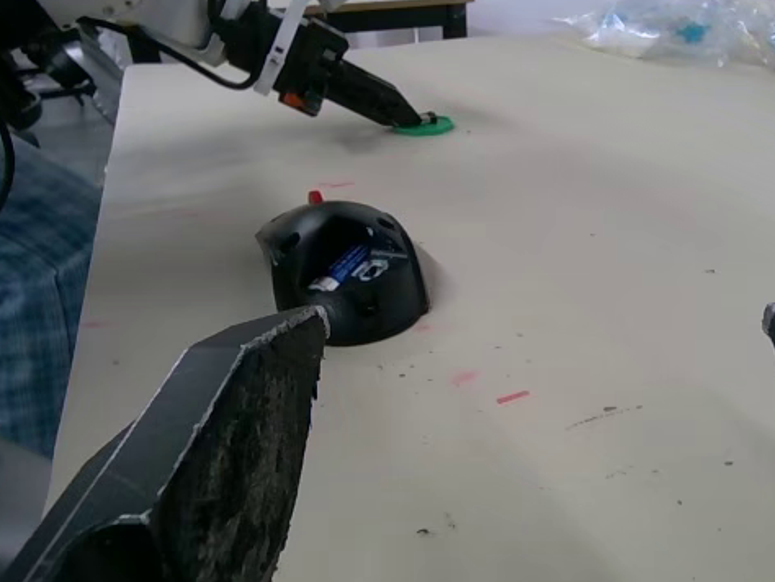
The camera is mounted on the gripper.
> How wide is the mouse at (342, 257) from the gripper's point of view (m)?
Just about 0.058 m.
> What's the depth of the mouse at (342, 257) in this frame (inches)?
I'd estimate 10.0 in.
